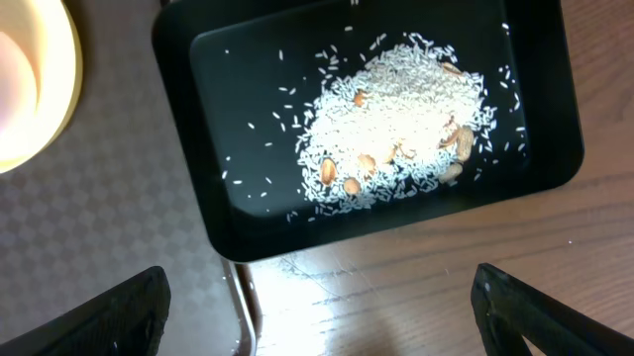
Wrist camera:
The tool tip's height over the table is 17 centimeters.
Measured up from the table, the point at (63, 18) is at 2 centimeters.
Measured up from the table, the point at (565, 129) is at 3 centimeters.
